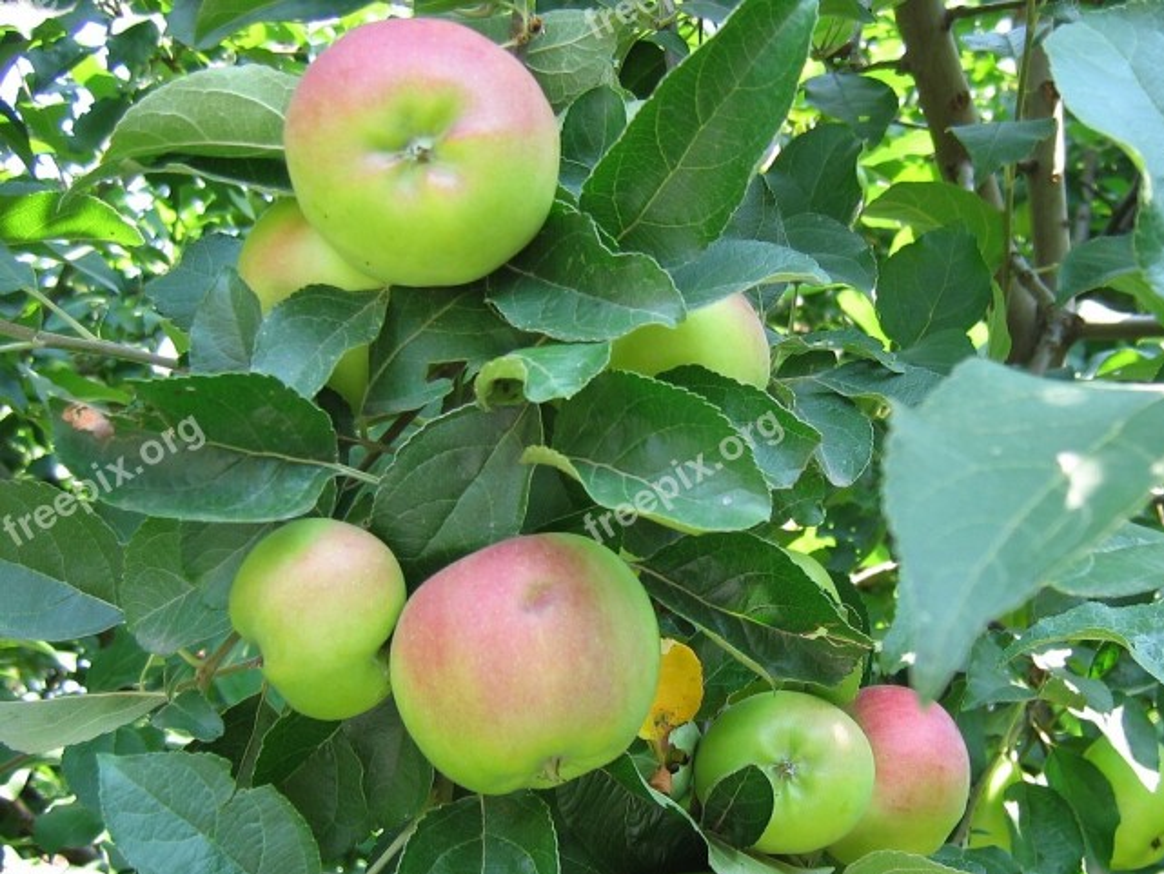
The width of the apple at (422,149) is 7.3 centimeters.
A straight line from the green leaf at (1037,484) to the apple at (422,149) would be 21.5 centimeters long.
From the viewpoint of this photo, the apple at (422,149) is 52.9 centimeters away.
